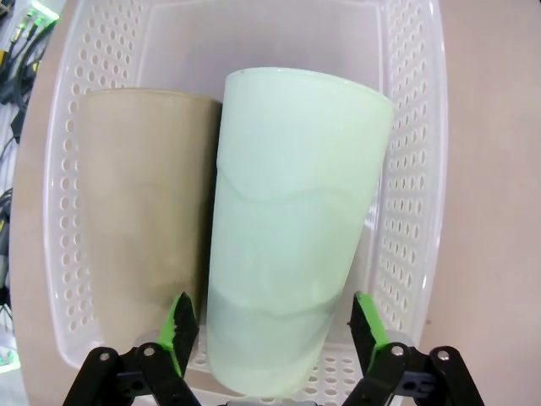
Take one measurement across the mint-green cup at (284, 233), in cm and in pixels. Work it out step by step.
Real span ≈ 6.8 cm
Opposite edges: (213, 226), (358, 242)
Span in pixels = √((358 - 213)² + (242 - 226)²) = 146 px
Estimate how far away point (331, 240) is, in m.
0.13
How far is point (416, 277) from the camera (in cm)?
13.0
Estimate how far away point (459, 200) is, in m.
0.20
